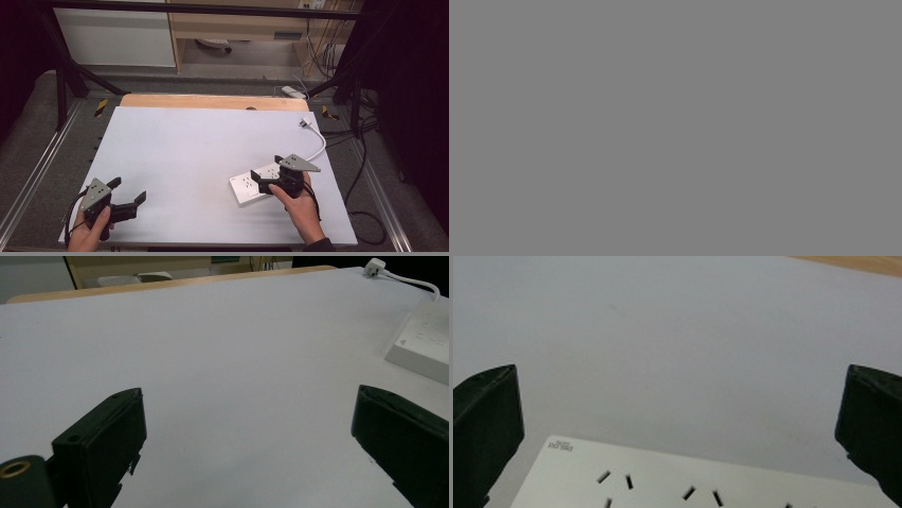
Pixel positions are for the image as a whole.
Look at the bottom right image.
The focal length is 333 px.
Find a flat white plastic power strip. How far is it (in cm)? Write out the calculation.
Position in the image: (707, 495)
Endpoints: (522, 486), (870, 486)
Apparent span = 870 - 522 = 348 px
True span ≈ 16.9 cm
Distance = focal length * true span / apparent span = 333 * 16.9 / 348 = 16.2 cm
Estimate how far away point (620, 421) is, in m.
0.225
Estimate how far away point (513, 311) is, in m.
0.346
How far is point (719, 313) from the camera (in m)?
0.308
